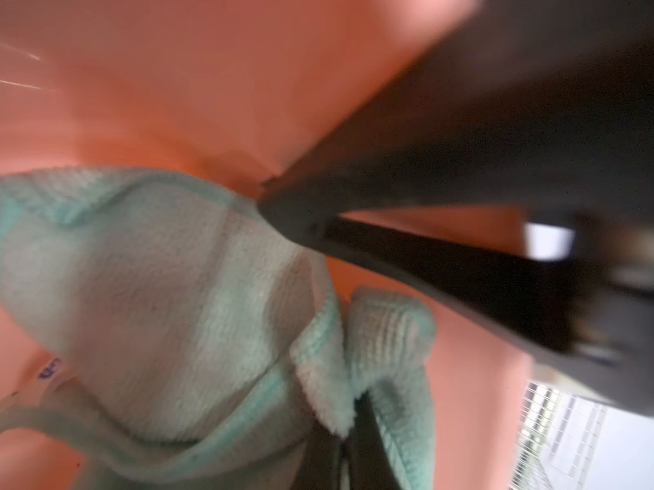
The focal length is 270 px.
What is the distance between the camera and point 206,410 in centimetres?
8.5

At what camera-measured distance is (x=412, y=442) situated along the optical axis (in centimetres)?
7.7

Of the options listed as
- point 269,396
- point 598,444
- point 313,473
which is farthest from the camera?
point 598,444

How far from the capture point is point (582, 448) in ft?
1.371

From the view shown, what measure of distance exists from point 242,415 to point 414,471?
0.050 metres

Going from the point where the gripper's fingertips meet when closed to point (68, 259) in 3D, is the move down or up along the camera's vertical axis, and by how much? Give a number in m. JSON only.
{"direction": "up", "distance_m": 0.045}

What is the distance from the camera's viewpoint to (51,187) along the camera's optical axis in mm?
80

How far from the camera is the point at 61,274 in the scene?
0.274 feet

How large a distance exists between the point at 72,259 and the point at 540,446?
63.7 centimetres

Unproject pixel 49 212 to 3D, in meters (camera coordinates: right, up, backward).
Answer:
(-0.078, 0.008, -0.081)

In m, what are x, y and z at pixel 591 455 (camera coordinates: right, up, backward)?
(0.414, -0.307, -0.412)

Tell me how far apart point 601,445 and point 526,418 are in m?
0.100

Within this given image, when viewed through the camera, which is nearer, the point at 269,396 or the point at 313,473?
the point at 313,473

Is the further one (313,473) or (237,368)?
(237,368)

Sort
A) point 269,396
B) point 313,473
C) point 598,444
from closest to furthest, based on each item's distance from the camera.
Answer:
point 313,473
point 269,396
point 598,444

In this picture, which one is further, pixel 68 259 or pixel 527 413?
pixel 527 413

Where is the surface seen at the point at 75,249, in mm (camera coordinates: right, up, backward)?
(-73, -1, -84)

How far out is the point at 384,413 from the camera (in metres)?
0.078

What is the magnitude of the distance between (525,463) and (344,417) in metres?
0.579

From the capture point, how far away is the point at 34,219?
0.080 m

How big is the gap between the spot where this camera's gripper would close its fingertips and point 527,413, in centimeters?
52.7

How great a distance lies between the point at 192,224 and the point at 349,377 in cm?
6.7

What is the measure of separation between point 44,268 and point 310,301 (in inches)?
3.02

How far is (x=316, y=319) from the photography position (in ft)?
0.271

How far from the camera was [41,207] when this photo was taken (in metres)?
0.080

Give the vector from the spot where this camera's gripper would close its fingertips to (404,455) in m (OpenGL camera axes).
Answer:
(0.016, -0.005, 0.021)

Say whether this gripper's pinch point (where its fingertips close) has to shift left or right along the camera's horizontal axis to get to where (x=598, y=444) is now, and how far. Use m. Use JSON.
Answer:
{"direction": "right", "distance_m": 0.418}
